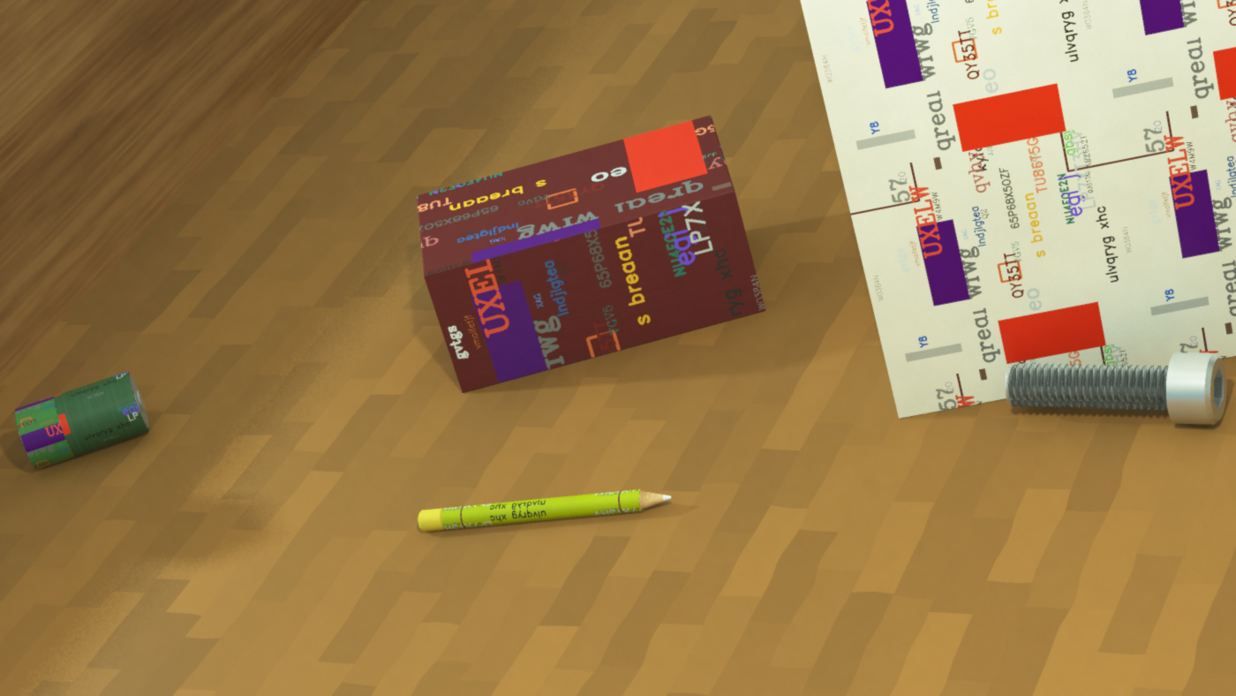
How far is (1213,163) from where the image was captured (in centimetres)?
119.5

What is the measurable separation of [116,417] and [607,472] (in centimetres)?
27.7

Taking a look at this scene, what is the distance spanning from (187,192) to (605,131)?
261mm

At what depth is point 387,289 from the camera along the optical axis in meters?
1.498

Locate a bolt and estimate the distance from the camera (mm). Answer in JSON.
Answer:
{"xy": [1126, 387], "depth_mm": 1211}

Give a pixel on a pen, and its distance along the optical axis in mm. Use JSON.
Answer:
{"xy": [538, 510], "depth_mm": 1267}

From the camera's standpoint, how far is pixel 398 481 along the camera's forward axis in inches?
52.43

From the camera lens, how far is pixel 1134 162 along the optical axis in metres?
1.196

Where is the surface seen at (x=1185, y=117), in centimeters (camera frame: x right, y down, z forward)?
(24.2, -9.8, 118.4)

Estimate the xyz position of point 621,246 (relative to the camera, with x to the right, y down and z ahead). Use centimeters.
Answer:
(0.2, -4.9, 135.4)

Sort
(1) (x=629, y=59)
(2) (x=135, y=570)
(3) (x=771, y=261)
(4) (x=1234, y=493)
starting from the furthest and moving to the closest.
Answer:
1. (1) (x=629, y=59)
2. (3) (x=771, y=261)
3. (2) (x=135, y=570)
4. (4) (x=1234, y=493)

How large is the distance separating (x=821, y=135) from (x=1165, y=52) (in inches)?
14.77

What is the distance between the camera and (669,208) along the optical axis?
1.347m

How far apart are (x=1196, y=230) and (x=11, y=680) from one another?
57.1cm

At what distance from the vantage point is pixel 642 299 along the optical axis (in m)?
1.370

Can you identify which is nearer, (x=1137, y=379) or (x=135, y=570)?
(x=1137, y=379)

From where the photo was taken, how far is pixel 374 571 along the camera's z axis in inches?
50.09

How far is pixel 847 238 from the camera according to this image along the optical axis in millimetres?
1421

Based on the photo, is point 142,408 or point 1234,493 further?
point 142,408
